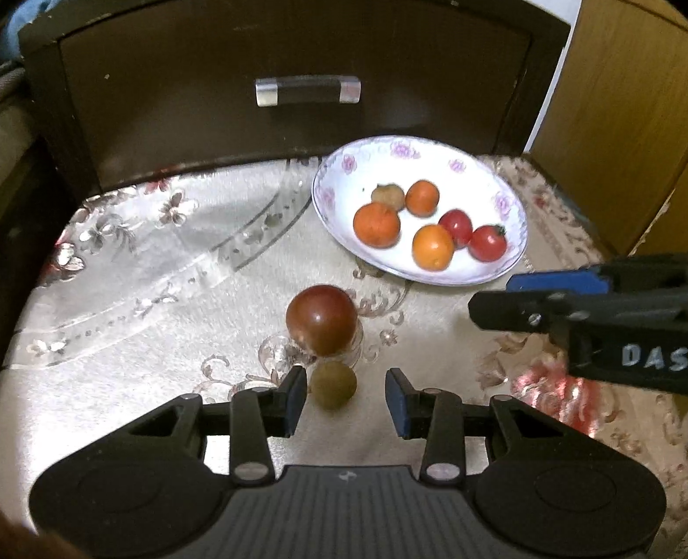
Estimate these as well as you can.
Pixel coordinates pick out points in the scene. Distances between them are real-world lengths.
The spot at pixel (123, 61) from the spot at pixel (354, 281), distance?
279mm
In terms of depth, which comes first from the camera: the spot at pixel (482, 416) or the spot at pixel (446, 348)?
the spot at pixel (482, 416)
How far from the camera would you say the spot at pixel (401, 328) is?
218mm
